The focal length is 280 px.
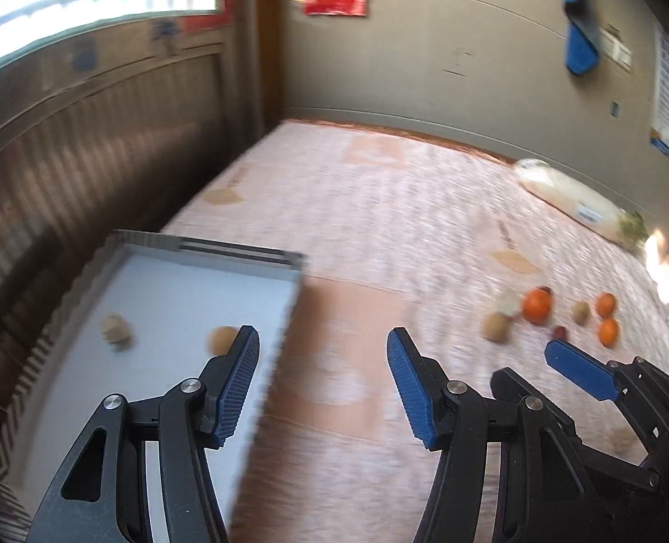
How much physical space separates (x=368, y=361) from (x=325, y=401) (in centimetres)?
4.5

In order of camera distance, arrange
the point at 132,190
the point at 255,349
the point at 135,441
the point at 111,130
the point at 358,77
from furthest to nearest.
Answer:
the point at 358,77 > the point at 132,190 > the point at 111,130 > the point at 255,349 > the point at 135,441

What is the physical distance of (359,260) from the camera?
27.4cm

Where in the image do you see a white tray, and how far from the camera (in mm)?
(244, 252), 233 mm

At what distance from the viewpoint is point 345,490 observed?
13.7 cm

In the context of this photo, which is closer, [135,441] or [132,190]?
[135,441]

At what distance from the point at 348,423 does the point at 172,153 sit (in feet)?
1.631

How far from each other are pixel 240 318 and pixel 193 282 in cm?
6.6

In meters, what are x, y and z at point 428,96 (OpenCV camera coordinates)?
(0.257, -0.466, 0.609)

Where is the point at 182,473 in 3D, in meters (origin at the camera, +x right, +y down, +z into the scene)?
(-0.032, 0.044, 0.042)

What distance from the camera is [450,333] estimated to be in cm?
22.1

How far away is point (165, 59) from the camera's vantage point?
0.289 m

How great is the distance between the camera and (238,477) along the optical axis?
13.6 cm

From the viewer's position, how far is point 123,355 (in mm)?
182

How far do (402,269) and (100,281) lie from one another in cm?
31.8

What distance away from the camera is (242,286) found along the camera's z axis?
0.799 feet

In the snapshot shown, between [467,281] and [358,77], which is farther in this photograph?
[358,77]

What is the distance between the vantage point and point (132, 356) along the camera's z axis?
0.183m
